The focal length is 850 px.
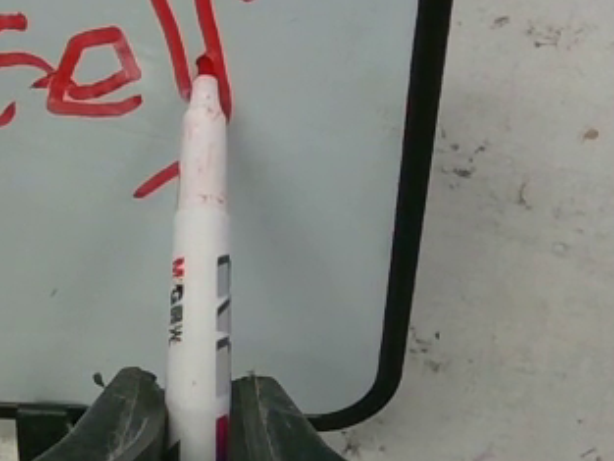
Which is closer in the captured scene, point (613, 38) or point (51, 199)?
point (51, 199)

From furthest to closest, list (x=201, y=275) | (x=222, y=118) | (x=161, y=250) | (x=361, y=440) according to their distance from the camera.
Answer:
(x=361, y=440) > (x=161, y=250) > (x=222, y=118) > (x=201, y=275)

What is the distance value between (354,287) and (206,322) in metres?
0.063

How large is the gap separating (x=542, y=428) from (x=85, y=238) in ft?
0.452

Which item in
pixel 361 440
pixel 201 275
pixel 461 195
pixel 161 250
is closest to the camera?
pixel 201 275

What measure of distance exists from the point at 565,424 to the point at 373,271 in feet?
0.301

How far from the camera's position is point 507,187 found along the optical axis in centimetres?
26.4

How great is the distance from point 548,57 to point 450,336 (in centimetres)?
9.6

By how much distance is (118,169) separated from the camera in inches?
6.76

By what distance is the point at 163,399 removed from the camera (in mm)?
126

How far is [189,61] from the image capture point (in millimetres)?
159

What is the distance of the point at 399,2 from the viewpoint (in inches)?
6.02

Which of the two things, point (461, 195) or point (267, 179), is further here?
point (461, 195)

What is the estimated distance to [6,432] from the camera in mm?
232

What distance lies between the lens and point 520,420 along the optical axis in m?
0.241

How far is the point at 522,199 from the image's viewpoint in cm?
26.3

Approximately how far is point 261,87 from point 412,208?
40 mm

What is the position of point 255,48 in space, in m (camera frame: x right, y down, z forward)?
(-0.010, -0.033, 0.158)

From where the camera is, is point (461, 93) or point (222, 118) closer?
point (222, 118)

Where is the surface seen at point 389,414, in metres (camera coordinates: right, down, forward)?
(0.022, 0.052, 0.240)

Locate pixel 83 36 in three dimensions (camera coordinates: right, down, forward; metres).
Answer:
(-0.042, -0.036, 0.156)

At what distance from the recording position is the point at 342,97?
6.41 inches

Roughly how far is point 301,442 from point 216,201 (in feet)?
0.171
